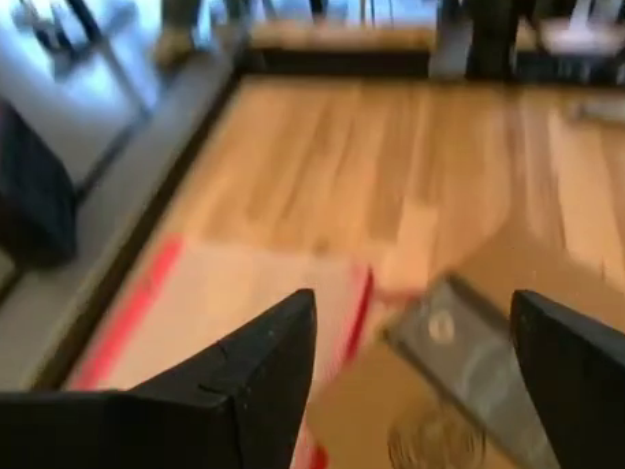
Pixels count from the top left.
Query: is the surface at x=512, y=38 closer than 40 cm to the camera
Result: Nope
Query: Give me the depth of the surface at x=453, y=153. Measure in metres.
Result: 0.518 m
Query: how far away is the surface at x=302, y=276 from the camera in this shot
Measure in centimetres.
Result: 44.4 cm
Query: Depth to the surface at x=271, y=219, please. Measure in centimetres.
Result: 50.6 cm
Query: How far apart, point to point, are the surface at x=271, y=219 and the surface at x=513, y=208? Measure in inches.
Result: 10.4 in
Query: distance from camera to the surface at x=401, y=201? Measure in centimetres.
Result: 48.7 cm
